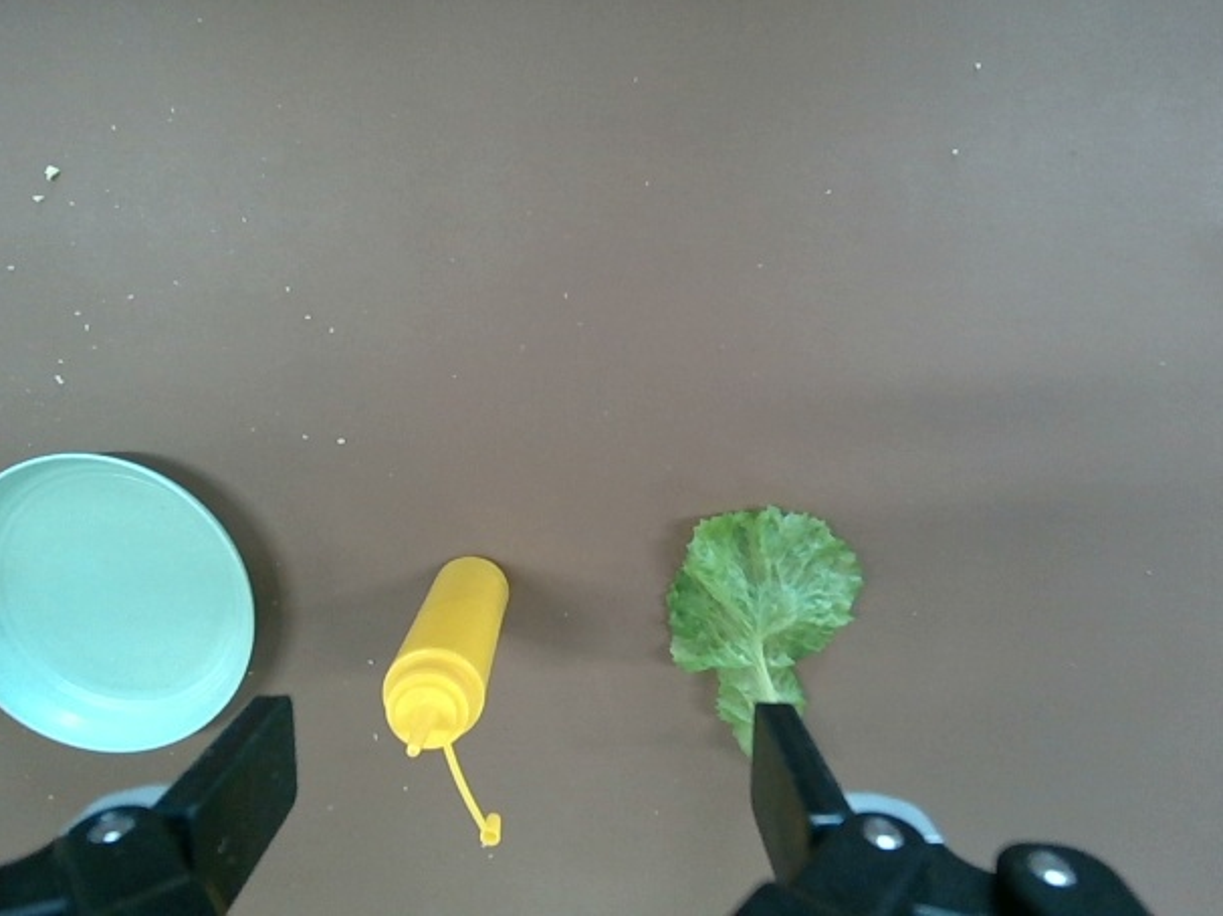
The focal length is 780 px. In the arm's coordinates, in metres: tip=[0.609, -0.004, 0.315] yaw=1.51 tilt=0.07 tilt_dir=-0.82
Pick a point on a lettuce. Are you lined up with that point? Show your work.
Lettuce: pixel (763, 590)
Where the gripper would land: (583, 447)
Error right in the picture ≈ 0.107 m
Error up in the picture ≈ -0.085 m
Picture right, in the arm's axes = (cos(yaw), sin(yaw)) = (cos(1.51), sin(1.51)) = (0.061, 0.998)
Picture up, in the arm's axes = (-sin(yaw), cos(yaw)) = (-0.998, 0.061)
Move = error right × picture right + error up × picture up = 0.107 × (0.061, 0.998) + (-0.085) × (-0.998, 0.061) = (0.091, 0.102) m
Target = tip + move = (0.609, -0.004) + (0.091, 0.102) = (0.700, 0.098) m
Distance to move = √(0.091² + 0.102²) = 0.137 m
Lined up (within 0.02 m)? 0.137 ≥ 0.02, so no
